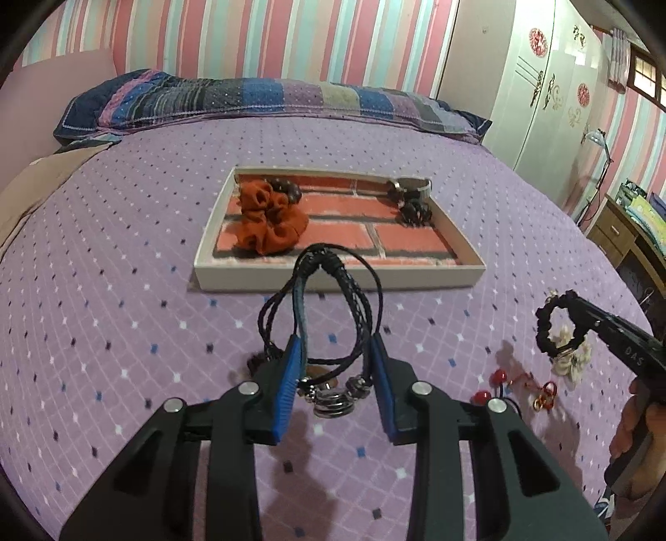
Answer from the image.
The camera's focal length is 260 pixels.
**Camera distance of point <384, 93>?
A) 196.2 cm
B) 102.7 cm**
B

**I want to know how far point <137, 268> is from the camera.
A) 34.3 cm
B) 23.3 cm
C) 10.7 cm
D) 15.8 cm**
B

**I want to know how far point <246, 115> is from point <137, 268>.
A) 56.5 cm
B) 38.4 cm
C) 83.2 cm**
C

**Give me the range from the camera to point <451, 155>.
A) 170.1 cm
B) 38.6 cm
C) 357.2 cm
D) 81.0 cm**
D

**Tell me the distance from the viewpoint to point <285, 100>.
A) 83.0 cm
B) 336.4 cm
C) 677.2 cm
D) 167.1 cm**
A

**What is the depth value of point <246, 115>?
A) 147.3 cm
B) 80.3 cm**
B

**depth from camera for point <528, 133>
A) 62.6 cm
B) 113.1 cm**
B

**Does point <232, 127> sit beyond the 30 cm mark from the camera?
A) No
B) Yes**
B

